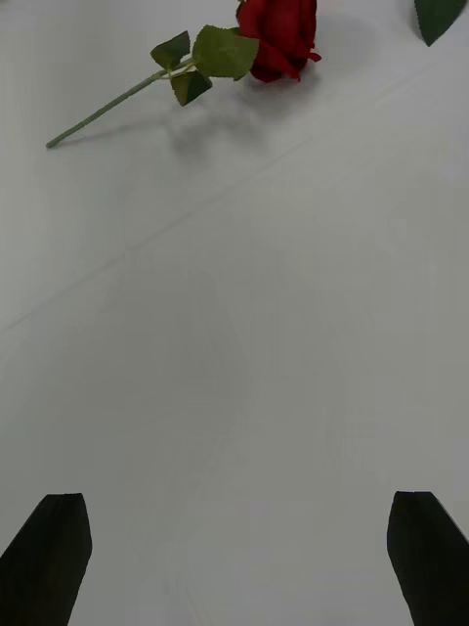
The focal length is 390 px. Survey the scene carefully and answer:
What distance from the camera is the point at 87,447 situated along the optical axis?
0.32 metres

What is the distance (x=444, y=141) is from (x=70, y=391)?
1.186ft

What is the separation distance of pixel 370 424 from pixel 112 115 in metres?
0.40

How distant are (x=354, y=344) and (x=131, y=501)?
8.07 inches

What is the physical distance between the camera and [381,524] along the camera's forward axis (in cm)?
23.1

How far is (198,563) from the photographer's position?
0.26 meters

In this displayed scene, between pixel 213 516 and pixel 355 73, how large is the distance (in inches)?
14.48

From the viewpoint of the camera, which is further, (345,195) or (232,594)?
(345,195)

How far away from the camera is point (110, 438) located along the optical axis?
313 mm

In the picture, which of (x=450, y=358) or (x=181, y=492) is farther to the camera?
(x=181, y=492)

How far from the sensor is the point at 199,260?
0.33 metres

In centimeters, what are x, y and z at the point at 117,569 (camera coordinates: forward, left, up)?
(28.4, 8.3, -19.1)

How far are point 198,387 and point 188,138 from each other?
236mm

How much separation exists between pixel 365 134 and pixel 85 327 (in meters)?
0.29

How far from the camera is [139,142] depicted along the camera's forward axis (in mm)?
388

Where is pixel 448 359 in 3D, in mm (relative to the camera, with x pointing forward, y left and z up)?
(242, -139, -29)

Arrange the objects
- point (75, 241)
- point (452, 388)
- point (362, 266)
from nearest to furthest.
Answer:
1. point (452, 388)
2. point (362, 266)
3. point (75, 241)

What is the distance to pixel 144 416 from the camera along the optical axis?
1.011 ft

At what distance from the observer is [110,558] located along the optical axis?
11.34 inches

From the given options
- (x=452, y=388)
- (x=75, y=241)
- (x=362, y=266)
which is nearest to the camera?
(x=452, y=388)

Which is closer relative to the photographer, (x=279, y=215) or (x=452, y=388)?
(x=452, y=388)

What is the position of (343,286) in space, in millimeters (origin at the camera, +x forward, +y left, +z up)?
(277, -82, 20)

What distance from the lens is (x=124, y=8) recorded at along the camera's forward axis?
1.494ft
